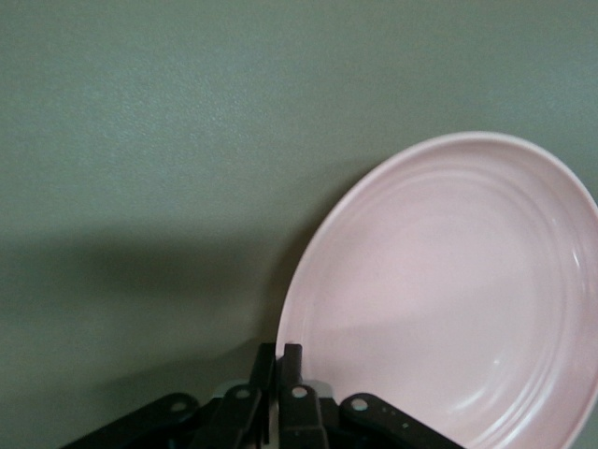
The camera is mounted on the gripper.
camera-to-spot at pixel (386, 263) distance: 17 cm
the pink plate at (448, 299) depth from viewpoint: 18 cm
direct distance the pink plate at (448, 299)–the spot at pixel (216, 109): 14 cm
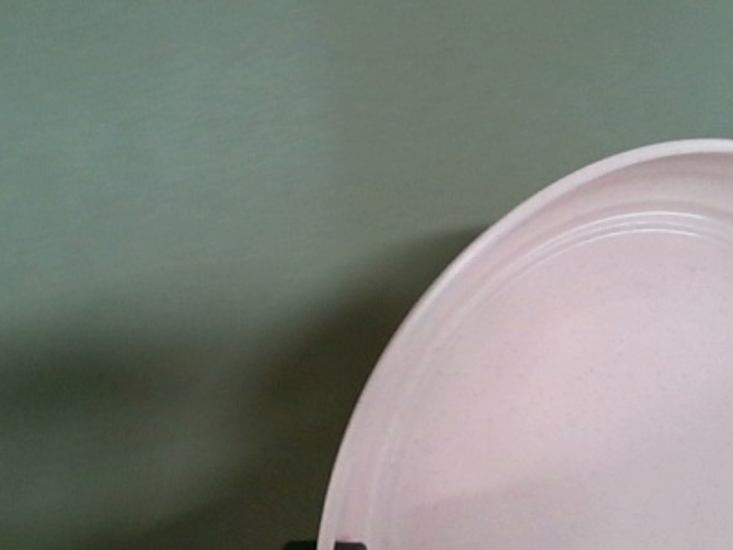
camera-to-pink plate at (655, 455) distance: 17 cm
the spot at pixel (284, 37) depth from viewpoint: 22 cm
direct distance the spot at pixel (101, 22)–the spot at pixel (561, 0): 16 cm
